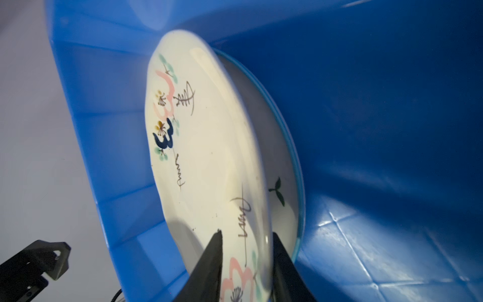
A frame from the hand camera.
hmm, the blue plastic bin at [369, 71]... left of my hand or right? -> right
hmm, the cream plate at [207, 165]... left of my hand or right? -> left
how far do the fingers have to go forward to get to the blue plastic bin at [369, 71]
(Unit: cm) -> 2.2 centimetres
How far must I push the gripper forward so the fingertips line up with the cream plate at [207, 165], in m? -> 0.046 metres
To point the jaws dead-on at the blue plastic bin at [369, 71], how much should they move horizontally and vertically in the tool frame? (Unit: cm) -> 5.9 centimetres to the right; 8.1 centimetres up
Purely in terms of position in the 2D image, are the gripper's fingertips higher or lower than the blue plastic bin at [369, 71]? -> lower
